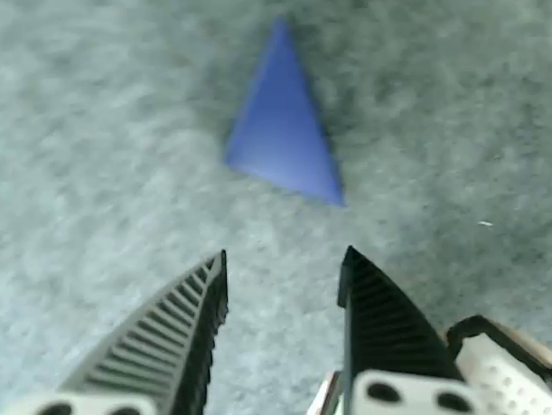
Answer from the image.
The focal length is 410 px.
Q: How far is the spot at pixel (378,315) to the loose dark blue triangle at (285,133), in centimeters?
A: 6.7 cm
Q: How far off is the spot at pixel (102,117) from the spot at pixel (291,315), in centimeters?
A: 11.4 cm
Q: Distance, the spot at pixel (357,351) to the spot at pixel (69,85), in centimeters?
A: 11.0 cm
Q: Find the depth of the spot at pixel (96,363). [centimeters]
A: 8.2 cm
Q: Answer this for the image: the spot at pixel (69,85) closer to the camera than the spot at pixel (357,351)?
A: no
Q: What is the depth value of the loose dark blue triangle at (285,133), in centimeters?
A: 13.8 cm
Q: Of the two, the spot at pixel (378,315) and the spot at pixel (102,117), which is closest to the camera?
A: the spot at pixel (378,315)
